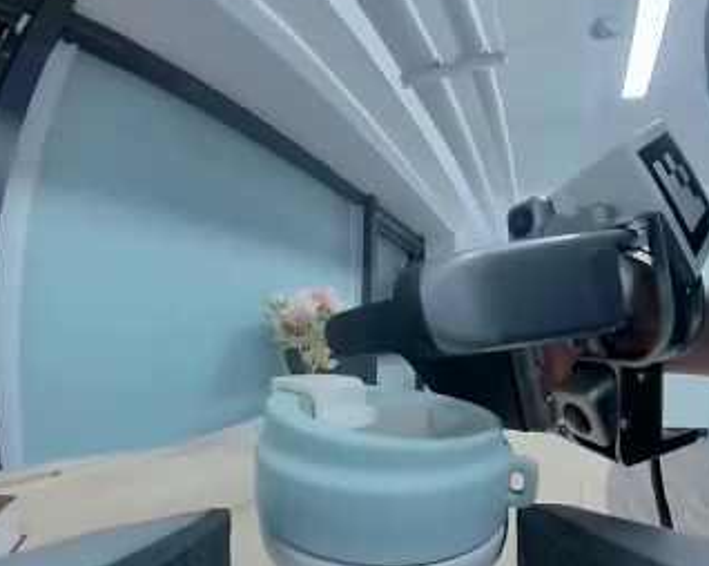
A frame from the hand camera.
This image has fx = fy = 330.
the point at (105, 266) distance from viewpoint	32.5 in
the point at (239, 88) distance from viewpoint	44.0 in
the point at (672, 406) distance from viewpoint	89.7 in
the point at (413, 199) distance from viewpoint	81.2 in
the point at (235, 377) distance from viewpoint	45.9 in
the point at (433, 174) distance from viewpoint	85.2 in
